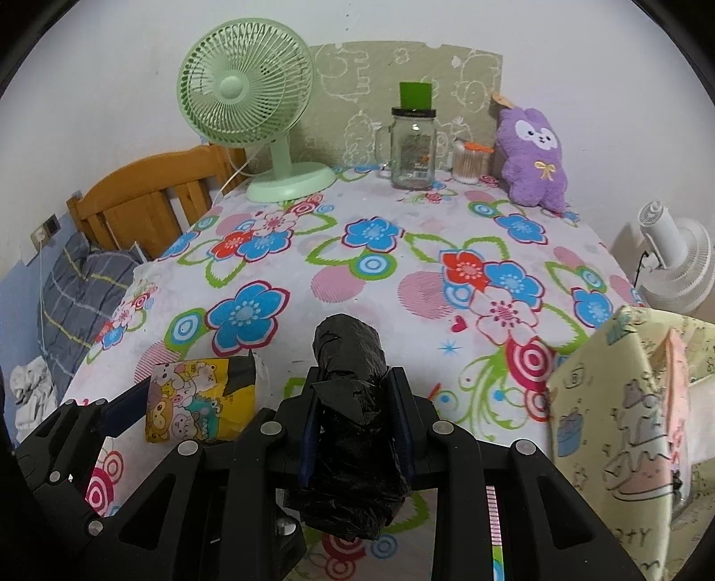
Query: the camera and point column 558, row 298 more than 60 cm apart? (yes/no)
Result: No.
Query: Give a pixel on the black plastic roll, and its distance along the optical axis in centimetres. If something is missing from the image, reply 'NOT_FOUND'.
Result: column 353, row 402, 9.7 cm
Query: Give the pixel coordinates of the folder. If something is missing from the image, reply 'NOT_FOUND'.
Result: NOT_FOUND
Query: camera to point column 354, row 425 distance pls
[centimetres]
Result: 9.5 cm.
